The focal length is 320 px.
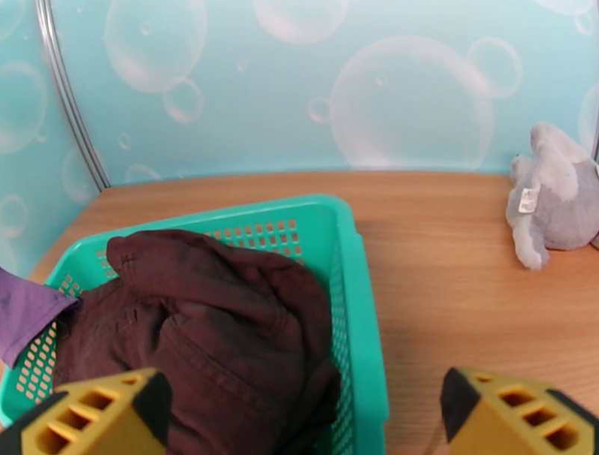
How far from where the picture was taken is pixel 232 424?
5.78 inches

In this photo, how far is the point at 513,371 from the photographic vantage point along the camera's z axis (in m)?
0.203

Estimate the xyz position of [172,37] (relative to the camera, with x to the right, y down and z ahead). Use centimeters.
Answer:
(-24.3, -36.2, 47.7)

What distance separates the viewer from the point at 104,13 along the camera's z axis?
452 mm

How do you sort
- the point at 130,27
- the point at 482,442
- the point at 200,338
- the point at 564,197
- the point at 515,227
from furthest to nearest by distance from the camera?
the point at 130,27
the point at 515,227
the point at 564,197
the point at 200,338
the point at 482,442

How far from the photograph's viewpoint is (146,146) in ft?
2.166

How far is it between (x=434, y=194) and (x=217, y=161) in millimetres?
430

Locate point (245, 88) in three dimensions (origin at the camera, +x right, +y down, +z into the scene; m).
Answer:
(-0.097, -0.246, 0.517)

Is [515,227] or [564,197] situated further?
[515,227]

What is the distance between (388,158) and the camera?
1.727ft

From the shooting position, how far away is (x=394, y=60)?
1.370 feet

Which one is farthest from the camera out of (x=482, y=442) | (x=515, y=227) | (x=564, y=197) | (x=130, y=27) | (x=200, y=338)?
(x=130, y=27)

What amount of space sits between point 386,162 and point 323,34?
248 mm

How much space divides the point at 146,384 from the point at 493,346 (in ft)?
0.907

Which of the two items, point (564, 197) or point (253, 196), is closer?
point (564, 197)

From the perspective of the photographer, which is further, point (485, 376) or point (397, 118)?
point (397, 118)

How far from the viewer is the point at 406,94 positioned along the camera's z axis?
17.58 inches

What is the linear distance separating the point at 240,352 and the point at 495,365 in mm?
216

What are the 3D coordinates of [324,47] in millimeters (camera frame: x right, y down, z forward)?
(37, -284, 436)

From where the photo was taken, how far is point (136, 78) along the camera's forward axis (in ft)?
1.805

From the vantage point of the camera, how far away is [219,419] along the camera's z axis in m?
0.147

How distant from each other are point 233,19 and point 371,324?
0.511 metres

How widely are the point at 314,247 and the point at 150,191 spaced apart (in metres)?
0.489
